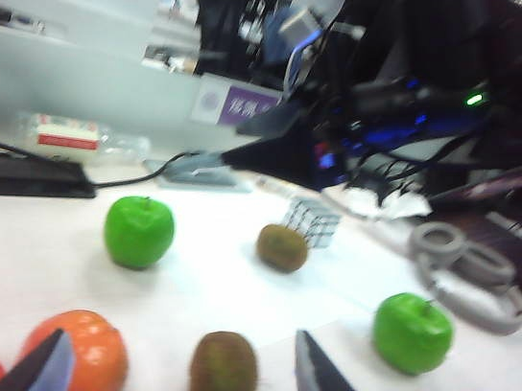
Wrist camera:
### What left-right and up-down translation of the end effector aligns it with the kiwi @ (225,364), leaving depth alone in metres? Tell me briefly.
It needs 0.009 metres to the right and 0.227 metres down.

### Need to know: does aligning with the apple @ (412,331) require a leftward move of the jaws? (yes/no)
No.

### Tell me how far into the scene the apple @ (412,331) sits, measured from the camera. Give it in metres. Tell me briefly.
0.453 metres or so.

